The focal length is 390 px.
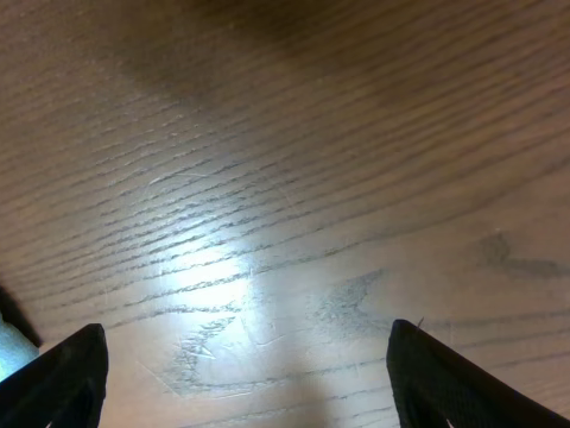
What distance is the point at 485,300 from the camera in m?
0.203

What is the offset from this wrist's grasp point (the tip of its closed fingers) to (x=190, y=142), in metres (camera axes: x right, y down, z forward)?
(-0.029, -0.065, 0.064)

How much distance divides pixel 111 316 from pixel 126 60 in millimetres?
122

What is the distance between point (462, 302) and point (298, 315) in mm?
82

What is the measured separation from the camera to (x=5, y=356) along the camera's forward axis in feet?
0.571

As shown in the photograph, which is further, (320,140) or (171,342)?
(171,342)

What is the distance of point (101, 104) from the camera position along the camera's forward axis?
0.487 feet

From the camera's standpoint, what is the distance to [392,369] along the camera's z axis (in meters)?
0.097

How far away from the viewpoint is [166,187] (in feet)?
0.538

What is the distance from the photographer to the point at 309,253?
183 mm

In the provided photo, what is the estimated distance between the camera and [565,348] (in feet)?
0.718

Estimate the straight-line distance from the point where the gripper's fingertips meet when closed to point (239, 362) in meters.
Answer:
0.118

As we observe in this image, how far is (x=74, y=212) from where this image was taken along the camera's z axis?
16.4 cm

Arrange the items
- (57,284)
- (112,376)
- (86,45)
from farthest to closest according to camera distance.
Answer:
(112,376), (57,284), (86,45)

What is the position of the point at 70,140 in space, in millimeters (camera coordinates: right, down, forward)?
(-90, -31, 152)

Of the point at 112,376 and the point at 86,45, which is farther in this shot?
the point at 112,376

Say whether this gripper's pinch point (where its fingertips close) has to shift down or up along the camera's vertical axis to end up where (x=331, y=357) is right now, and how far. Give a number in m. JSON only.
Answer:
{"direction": "down", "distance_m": 0.041}

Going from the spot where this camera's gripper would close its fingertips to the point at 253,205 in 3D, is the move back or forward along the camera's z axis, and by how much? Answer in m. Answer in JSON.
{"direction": "forward", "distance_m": 0.077}

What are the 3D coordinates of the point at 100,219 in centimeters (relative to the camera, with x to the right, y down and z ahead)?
(-8.4, 0.2, 16.6)

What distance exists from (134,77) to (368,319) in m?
0.157

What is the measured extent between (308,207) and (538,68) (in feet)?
0.347

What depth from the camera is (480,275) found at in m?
0.196

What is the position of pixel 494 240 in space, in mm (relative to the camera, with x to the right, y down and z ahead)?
(97, 12, 190)

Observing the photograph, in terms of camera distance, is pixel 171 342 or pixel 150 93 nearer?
pixel 150 93

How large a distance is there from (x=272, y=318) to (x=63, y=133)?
5.06 inches

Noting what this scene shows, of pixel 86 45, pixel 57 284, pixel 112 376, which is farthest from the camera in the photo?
pixel 112 376

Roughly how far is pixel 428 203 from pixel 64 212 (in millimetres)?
163
